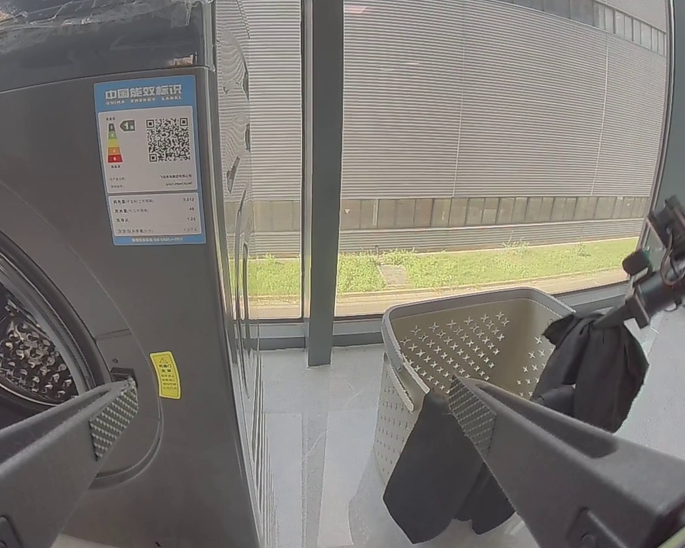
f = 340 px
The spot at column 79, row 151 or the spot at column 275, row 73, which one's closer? The spot at column 79, row 151.
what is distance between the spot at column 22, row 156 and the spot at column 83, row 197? Around 5.0 cm.
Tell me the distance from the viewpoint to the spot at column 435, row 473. Around 41.1 cm.
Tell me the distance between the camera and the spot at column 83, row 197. Around 16.0 cm.
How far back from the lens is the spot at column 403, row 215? Around 88.6 cm.
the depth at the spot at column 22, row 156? Around 13.8 cm.
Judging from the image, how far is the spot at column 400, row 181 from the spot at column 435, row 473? Around 63.0 cm.
